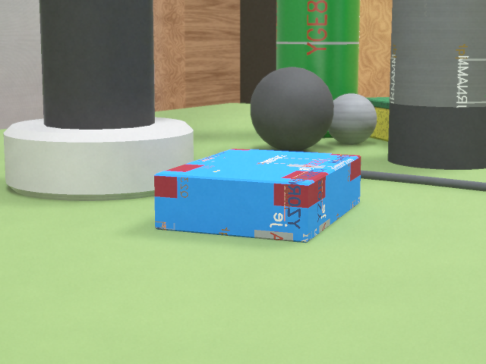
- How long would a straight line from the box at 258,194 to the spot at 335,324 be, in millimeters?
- 113 mm.
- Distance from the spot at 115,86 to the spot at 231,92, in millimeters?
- 2849 mm.
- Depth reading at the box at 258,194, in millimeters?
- 360 mm.
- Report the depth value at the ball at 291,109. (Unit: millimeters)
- 603 mm.
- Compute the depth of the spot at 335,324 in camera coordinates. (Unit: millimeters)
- 256 mm.
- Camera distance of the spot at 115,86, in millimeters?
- 458 mm.
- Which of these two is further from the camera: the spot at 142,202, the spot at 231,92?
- The spot at 231,92.
